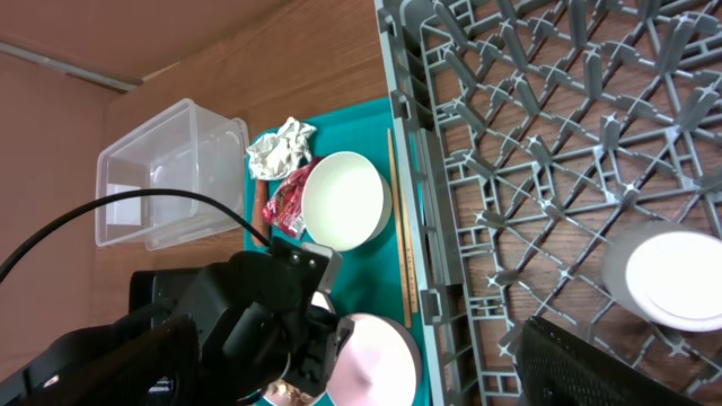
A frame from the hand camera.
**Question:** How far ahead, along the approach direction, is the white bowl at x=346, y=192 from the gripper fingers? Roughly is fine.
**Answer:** It's 0.33 m.

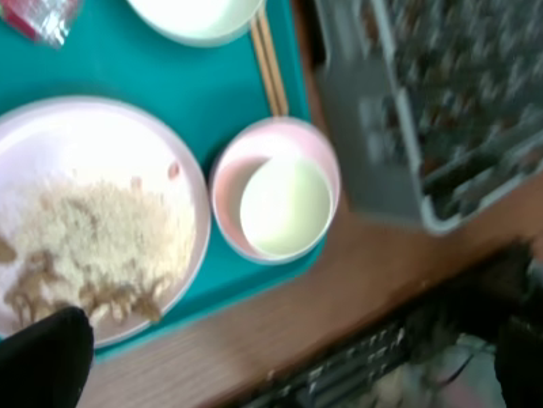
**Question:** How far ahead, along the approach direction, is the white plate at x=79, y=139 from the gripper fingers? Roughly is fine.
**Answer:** It's 0.23 m.

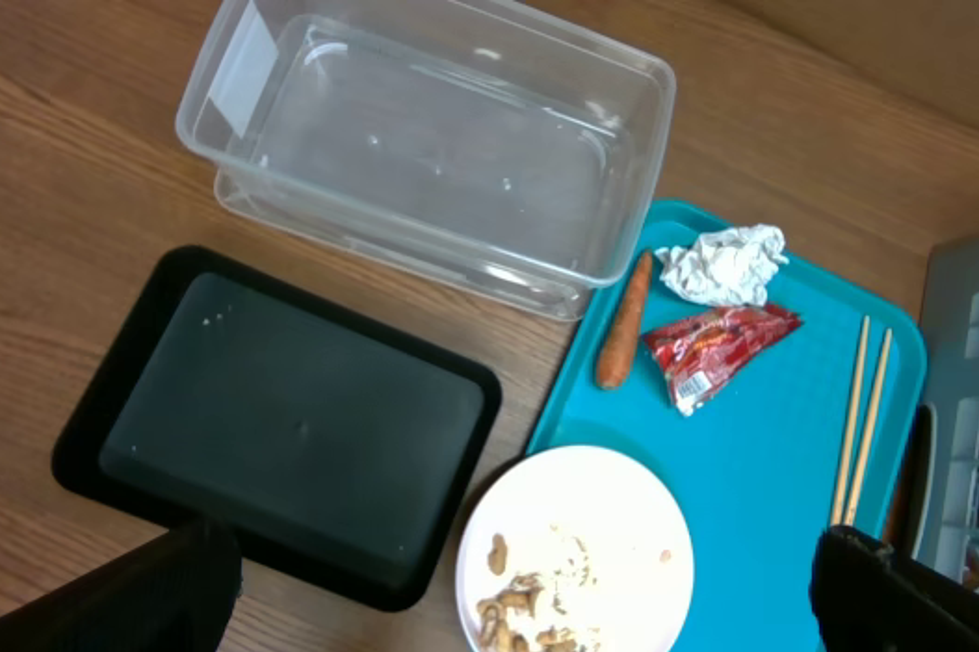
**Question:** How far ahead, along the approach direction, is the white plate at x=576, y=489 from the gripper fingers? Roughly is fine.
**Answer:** It's 0.31 m.

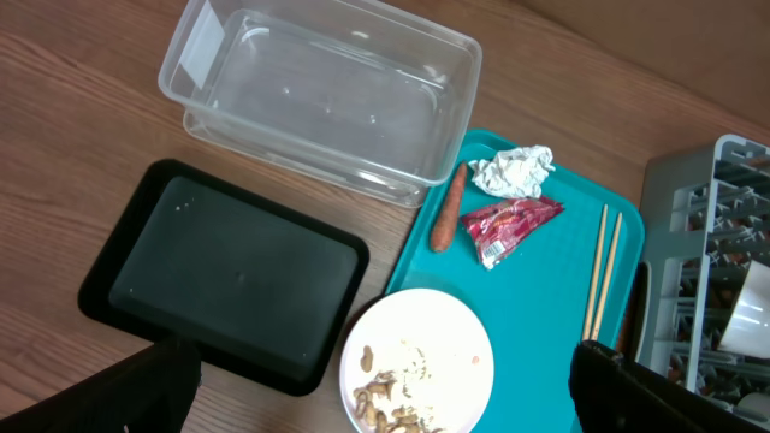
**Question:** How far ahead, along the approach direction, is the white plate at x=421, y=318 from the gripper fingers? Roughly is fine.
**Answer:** It's 0.31 m.

